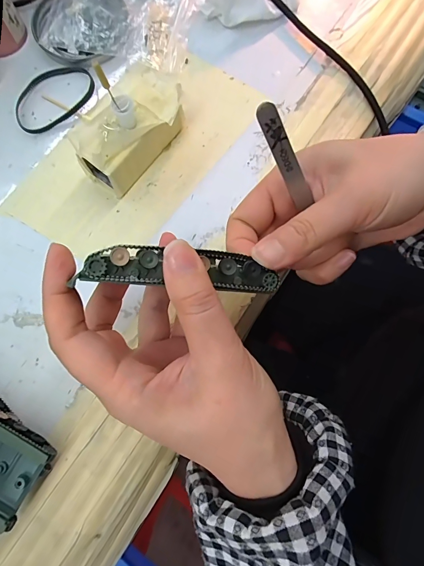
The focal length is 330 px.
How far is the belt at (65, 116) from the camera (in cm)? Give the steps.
Endpoints: (16, 120), (91, 74)
Actual span: about 7.1 cm
Span in the image = sqrt((91 - 16)^2 + (120 - 74)^2) = 88 px
Depth = focal length * actual span / span in the image = 330 * 7.1 / 88 = 26.6 cm
